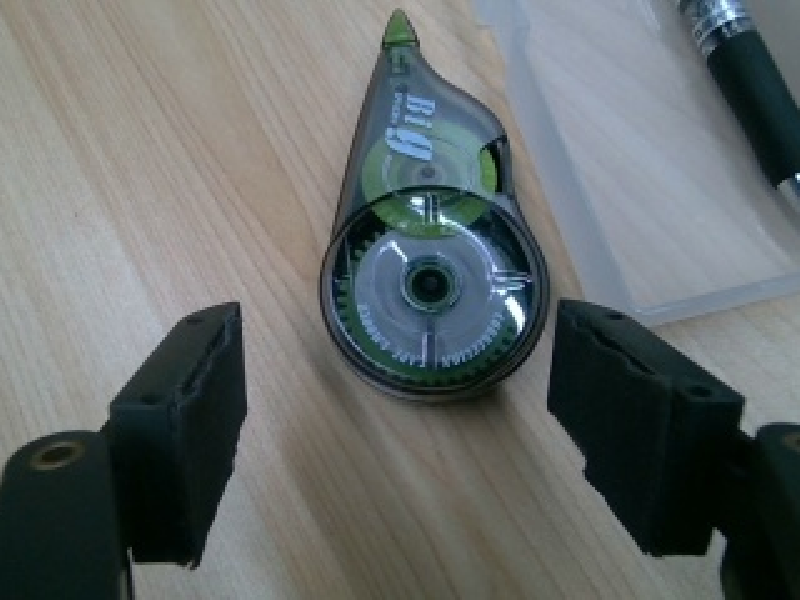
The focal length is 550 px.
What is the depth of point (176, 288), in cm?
13.6
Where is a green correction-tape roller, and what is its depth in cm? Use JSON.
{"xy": [433, 268], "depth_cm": 11.7}
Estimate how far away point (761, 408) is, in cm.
11.7
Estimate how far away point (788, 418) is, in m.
0.116
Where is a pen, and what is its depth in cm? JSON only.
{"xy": [786, 146], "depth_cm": 12.4}
